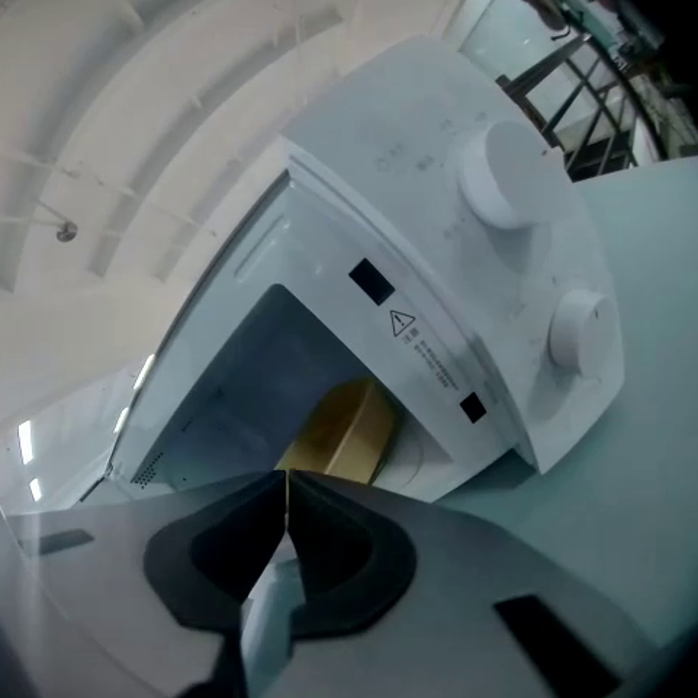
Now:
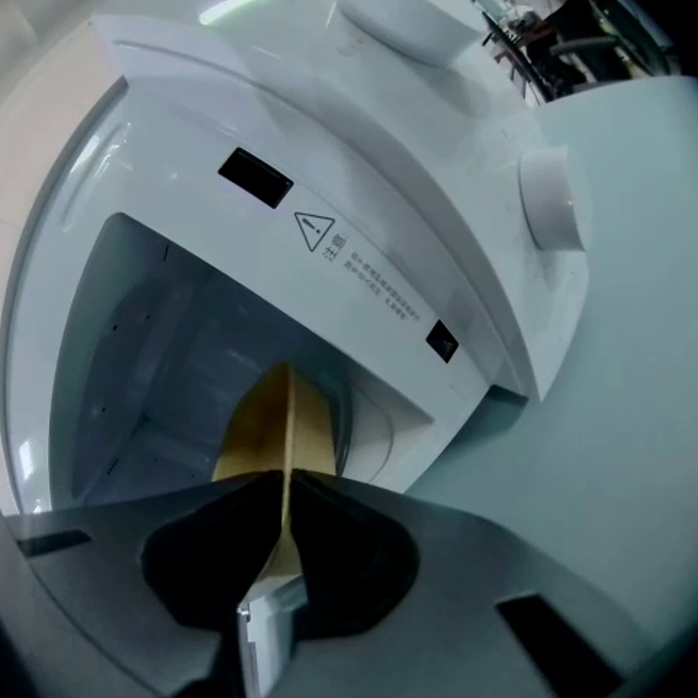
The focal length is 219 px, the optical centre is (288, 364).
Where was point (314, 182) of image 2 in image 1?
[407, 295]
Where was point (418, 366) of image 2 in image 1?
[450, 421]
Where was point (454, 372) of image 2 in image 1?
[478, 431]
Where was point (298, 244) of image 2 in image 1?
[387, 329]
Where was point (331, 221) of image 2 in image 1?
[413, 318]
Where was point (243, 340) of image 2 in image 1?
[319, 348]
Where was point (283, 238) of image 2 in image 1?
[379, 324]
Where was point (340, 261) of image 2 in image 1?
[412, 344]
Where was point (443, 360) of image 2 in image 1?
[470, 421]
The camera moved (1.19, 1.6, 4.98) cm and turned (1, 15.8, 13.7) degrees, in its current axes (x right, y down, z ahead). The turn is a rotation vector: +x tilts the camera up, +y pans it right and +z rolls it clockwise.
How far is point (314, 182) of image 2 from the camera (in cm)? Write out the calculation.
Match in image 1: (407, 295)
Lens distortion: too large to triangulate
Depth ≈ 5.9 cm
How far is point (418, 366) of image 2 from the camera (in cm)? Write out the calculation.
Match in image 1: (450, 421)
Lens distortion: too large to triangulate
Depth ≈ 9.4 cm
